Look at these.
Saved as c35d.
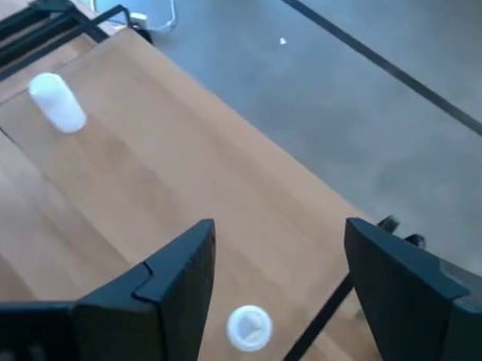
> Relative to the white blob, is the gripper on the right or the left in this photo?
right
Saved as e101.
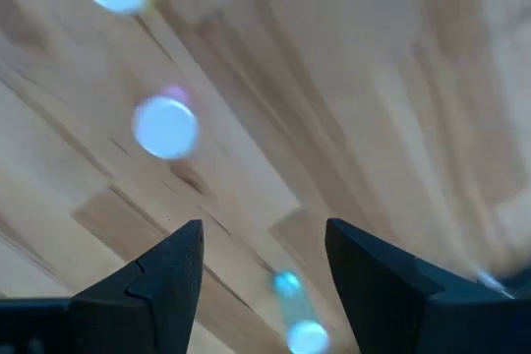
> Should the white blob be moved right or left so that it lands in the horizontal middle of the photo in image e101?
right
